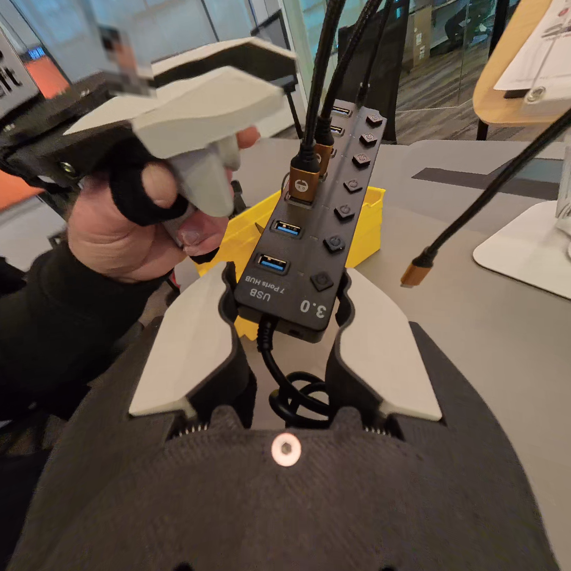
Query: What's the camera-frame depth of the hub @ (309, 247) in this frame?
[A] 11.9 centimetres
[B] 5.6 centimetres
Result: A
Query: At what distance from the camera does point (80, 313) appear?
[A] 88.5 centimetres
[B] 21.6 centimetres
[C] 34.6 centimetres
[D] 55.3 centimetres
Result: B
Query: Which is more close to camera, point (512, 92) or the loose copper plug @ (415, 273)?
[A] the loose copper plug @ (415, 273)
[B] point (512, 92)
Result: A
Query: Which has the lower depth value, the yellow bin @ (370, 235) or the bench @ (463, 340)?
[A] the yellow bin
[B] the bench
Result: B
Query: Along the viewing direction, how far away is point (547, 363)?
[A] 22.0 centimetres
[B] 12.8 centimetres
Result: A
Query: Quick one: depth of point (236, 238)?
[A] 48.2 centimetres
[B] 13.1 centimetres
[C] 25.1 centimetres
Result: A
